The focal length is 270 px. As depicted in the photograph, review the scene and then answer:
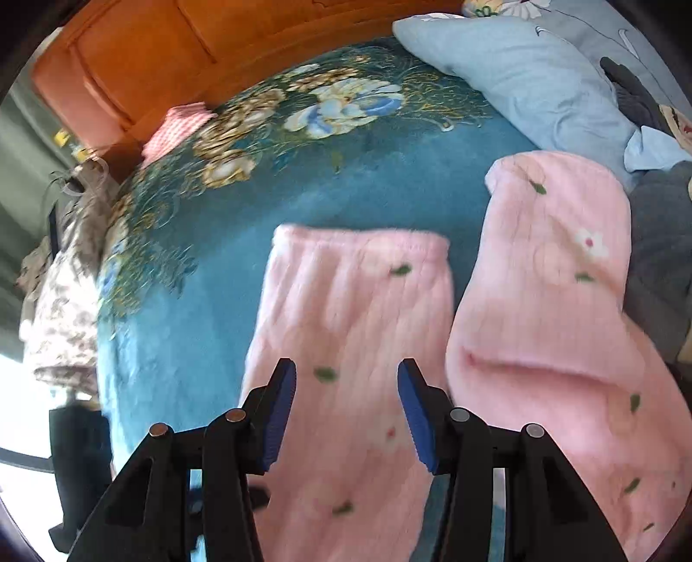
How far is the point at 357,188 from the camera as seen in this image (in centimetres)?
26.8

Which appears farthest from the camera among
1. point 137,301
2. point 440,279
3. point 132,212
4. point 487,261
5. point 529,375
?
point 132,212

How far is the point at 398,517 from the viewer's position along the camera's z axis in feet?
0.445

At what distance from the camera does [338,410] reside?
0.176 meters

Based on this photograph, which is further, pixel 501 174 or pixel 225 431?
pixel 501 174

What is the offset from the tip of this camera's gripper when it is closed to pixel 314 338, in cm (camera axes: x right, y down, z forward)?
(-2.4, -0.6, 6.6)

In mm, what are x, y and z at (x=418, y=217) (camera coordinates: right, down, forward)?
(68, -76, 237)

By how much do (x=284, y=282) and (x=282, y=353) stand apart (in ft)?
0.196

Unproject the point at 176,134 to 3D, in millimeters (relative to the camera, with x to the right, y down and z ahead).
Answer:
(-399, -386, 445)

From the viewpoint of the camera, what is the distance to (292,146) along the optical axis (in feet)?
1.090

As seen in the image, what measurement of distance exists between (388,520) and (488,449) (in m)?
0.139

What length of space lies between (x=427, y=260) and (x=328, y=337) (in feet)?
0.315

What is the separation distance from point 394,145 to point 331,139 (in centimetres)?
9.1

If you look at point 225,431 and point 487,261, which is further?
point 487,261

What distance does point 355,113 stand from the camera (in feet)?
1.091

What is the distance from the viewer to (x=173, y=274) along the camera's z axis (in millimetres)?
288

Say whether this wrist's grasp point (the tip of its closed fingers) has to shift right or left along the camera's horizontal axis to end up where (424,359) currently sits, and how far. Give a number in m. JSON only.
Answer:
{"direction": "right", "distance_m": 0.053}

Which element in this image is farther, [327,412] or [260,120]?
[260,120]

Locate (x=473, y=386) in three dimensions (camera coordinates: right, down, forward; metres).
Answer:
(0.078, 0.054, 0.142)

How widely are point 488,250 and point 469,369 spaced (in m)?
0.084

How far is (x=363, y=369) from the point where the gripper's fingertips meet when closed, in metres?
0.057

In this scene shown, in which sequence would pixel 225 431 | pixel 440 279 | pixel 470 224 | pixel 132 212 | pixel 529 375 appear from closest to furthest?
1. pixel 225 431
2. pixel 529 375
3. pixel 440 279
4. pixel 470 224
5. pixel 132 212

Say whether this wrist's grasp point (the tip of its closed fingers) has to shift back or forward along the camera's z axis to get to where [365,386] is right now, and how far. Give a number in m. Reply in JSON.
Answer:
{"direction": "forward", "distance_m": 0.049}

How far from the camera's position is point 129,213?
0.391 m

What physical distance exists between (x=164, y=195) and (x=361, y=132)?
0.361 metres

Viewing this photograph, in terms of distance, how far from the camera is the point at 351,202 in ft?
0.858

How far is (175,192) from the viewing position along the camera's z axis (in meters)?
0.372
